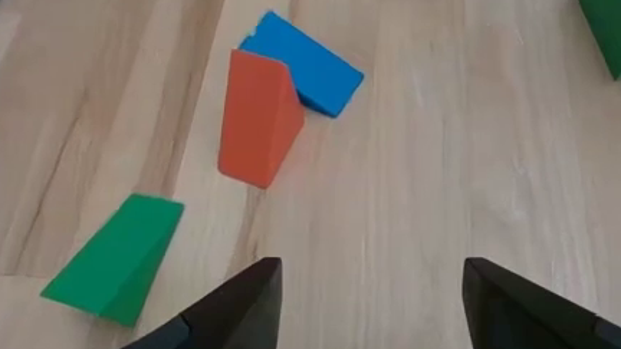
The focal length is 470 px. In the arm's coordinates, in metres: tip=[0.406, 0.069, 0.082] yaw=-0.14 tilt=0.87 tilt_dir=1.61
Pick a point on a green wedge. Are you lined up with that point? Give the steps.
Green wedge: pixel (115, 259)
Where the gripper would land if it went straight down: (398, 341)
Error right in the image ≈ -0.117 m
Error up in the image ≈ 0.034 m
Image right, in the arm's axes = (cos(yaw), sin(yaw)) = (cos(-0.14), sin(-0.14)) = (0.990, -0.140)
Image up, in the arm's axes = (-sin(yaw), cos(yaw)) = (0.140, 0.990)
Move = error right × image right + error up × image up = -0.117 × (0.990, -0.140) + 0.034 × (0.140, 0.990) = (-0.111, 0.050) m
New position = tip + move = (0.406, 0.069) + (-0.111, 0.050) = (0.295, 0.119) m
Distance to move = √((-0.111)² + 0.050²) = 0.122 m
Lined up (within 0.02 m)? 0.122 ≥ 0.02, so no
